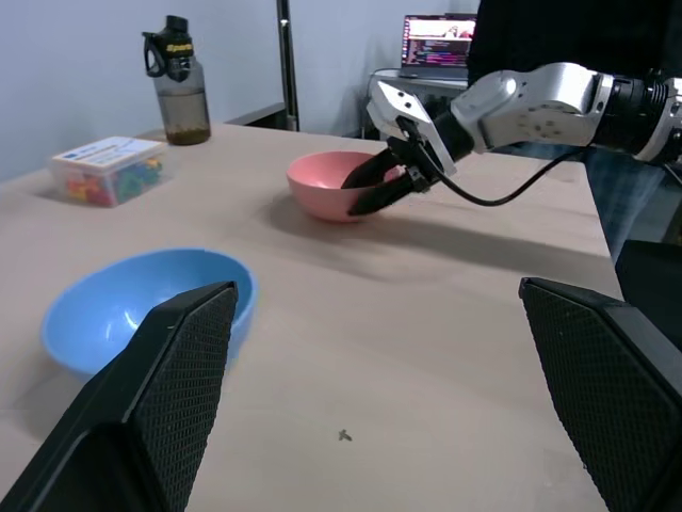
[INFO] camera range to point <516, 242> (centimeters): 44.5
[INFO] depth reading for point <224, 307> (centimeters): 9.4
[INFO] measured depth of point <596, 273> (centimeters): 39.7
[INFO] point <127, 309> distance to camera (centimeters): 33.6
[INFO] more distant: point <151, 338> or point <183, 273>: point <183, 273>
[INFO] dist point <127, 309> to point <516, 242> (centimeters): 37.7
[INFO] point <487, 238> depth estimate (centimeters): 45.4
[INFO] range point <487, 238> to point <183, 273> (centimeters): 30.8
